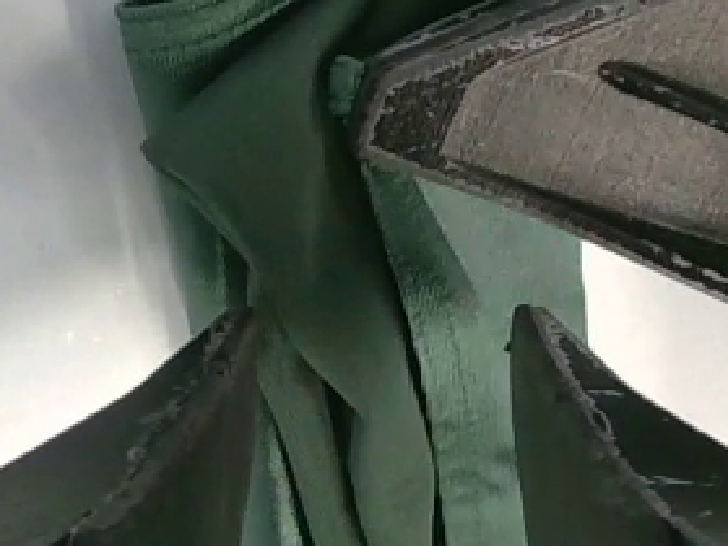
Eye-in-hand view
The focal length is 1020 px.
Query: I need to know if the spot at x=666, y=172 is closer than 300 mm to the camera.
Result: yes
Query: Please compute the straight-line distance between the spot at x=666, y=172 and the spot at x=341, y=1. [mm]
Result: 56 mm
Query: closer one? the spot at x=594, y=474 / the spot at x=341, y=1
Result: the spot at x=594, y=474
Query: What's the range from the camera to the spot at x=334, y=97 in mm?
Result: 153 mm
